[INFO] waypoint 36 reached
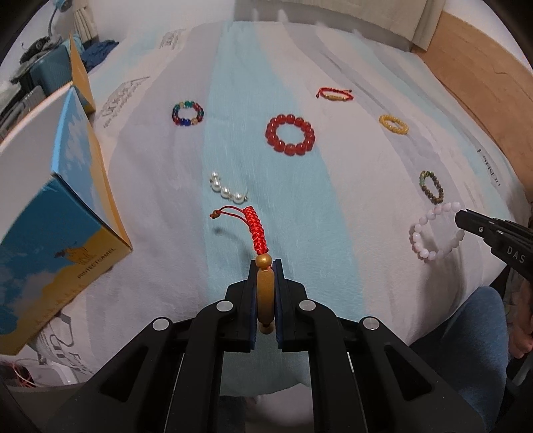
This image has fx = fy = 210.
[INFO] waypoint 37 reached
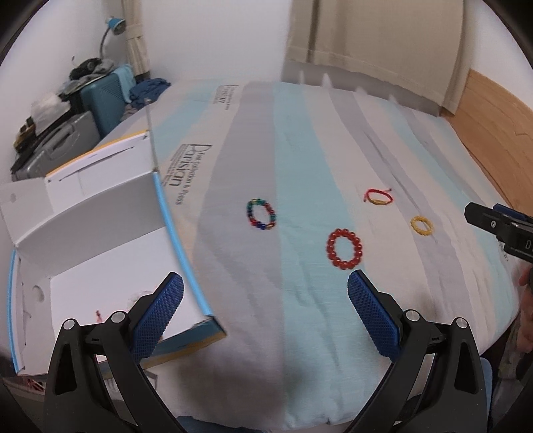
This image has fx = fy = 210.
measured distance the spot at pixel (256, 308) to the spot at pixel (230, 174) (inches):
11.9
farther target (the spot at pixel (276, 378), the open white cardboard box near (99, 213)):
open white cardboard box near (99, 213)
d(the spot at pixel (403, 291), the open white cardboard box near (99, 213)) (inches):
20.8
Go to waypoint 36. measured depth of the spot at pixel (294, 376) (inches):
5.6
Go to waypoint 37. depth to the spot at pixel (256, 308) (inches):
10.7
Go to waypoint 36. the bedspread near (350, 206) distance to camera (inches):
8.5
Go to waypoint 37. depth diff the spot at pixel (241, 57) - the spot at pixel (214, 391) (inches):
27.2
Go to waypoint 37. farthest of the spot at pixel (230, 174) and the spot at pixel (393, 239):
spot at pixel (230, 174)
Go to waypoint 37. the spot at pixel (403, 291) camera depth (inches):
11.2
